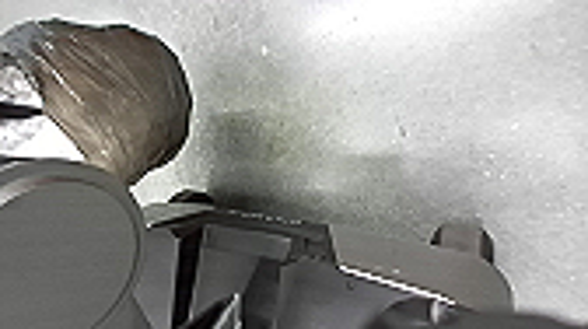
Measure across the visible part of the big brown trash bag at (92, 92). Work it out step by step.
Actual span ≈ 20.0 cm
Opposite edges: (57, 125), (153, 37)
Apparent span = √((153 - 57)² + (125 - 37)²) = 130 px
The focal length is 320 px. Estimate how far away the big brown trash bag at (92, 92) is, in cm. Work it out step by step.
Depth = focal length × actual span / apparent span = 320 × 20.0 / 130 = 49.2 cm
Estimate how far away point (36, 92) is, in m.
0.428
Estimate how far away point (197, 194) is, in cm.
73.7
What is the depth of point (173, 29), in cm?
84.8
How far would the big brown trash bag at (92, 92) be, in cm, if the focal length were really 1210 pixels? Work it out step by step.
Depth = focal length × actual span / apparent span = 1210 × 20.0 / 130 = 186.2 cm
